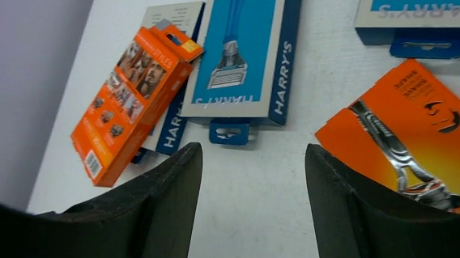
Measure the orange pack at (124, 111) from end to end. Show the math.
Real size ≈ 19.8 cm
Edge pixels: (86, 169), (179, 30)
Size in the image = √((179 - 86)² + (169 - 30)²) = 167 px
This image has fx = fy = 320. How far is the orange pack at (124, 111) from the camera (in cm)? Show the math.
Distance = focal length × real size / size in the image = 320 × 19.8 / 167 = 37.9 cm
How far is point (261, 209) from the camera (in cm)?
30.3
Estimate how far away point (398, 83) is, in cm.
24.4
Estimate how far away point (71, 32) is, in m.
0.637
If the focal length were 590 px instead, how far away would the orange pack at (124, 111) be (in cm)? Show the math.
Distance = focal length × real size / size in the image = 590 × 19.8 / 167 = 70.0 cm
